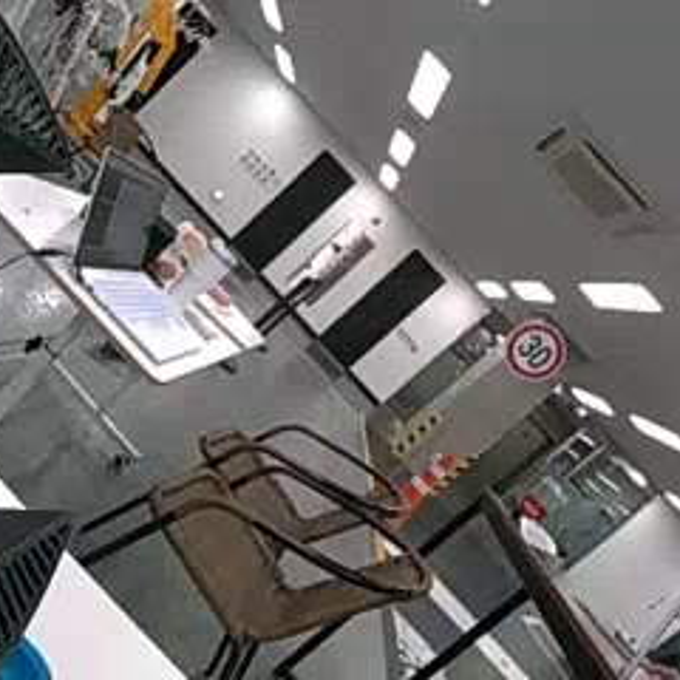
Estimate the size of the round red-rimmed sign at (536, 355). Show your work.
True size ~ 46.1 cm
Endpoints: (536, 321), (536, 381)
Size in pixels = 381 - 321 = 60 px
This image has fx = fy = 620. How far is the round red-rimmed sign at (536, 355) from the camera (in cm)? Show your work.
Distance from the camera = focal length * true size / size in pixels = 620 * 46.1 / 60 = 476.4 cm
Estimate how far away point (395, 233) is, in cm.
895.9
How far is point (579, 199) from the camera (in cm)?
429.4
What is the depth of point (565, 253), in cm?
547.0
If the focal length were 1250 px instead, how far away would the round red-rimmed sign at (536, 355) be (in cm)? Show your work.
Distance from the camera = focal length * true size / size in pixels = 1250 * 46.1 / 60 = 960.4 cm
